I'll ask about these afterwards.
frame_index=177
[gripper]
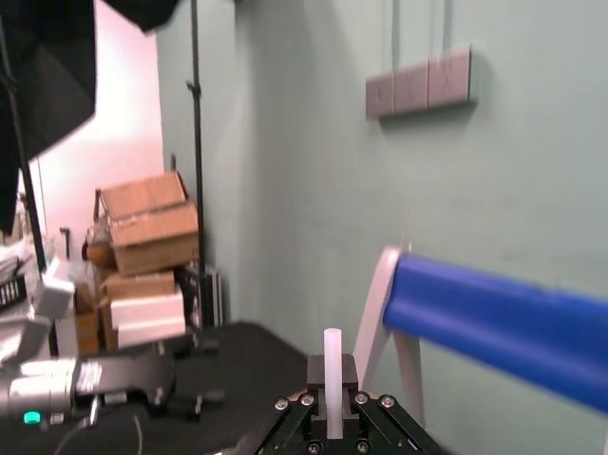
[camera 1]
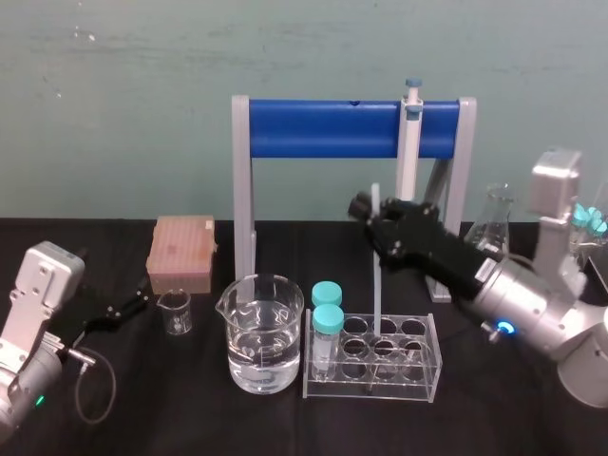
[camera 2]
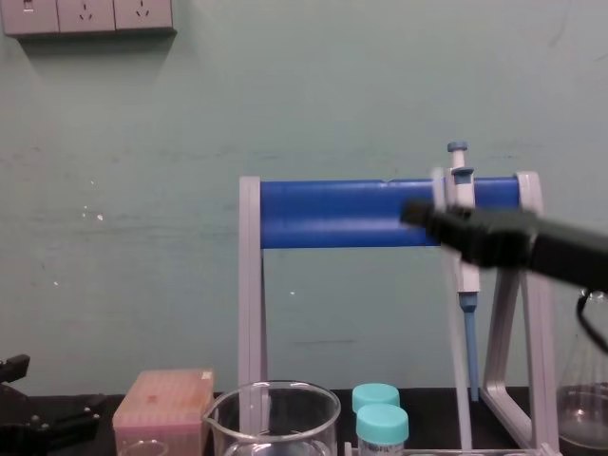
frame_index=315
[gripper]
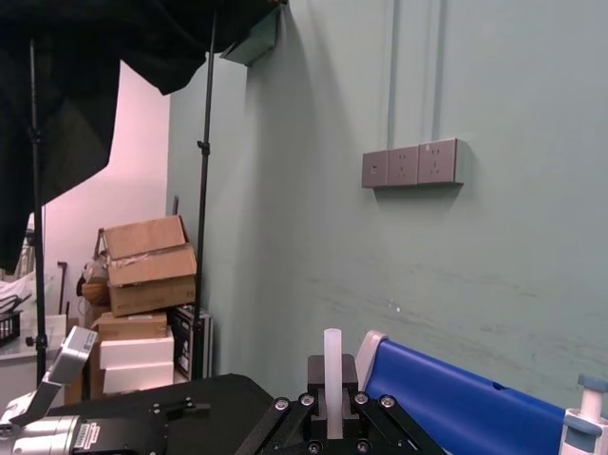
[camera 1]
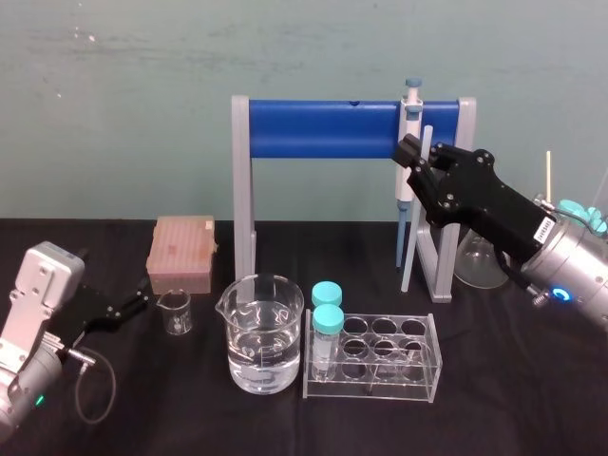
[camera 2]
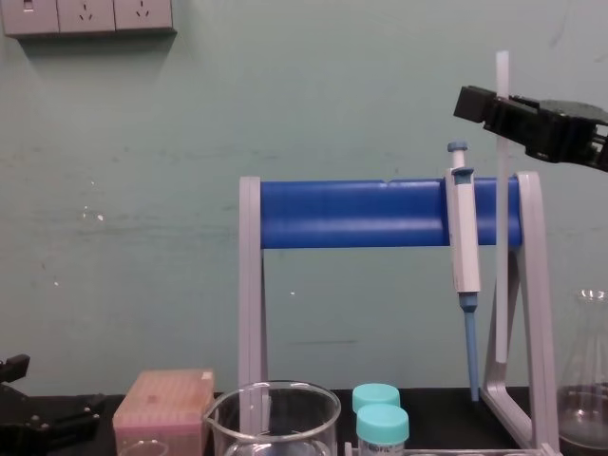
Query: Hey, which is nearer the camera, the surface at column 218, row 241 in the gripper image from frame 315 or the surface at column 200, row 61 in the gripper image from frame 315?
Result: surface at column 200, row 61 in the gripper image from frame 315
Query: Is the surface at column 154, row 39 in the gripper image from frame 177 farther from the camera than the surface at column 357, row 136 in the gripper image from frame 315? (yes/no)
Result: yes
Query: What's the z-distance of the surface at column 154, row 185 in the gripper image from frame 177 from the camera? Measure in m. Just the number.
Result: 1.753
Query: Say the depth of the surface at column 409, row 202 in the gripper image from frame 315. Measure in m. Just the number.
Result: 0.854
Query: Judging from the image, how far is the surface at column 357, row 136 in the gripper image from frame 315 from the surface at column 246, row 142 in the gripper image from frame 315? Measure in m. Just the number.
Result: 0.683
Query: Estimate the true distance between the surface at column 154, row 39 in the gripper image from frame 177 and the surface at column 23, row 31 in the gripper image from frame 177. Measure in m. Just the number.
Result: 1.517
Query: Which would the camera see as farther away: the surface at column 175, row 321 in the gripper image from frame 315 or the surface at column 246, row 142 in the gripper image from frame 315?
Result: surface at column 175, row 321 in the gripper image from frame 315
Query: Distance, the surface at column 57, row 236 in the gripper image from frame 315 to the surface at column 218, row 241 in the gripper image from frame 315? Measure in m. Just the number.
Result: 1.228
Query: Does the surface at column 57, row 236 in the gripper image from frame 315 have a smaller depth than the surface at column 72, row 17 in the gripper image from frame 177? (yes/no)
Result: no
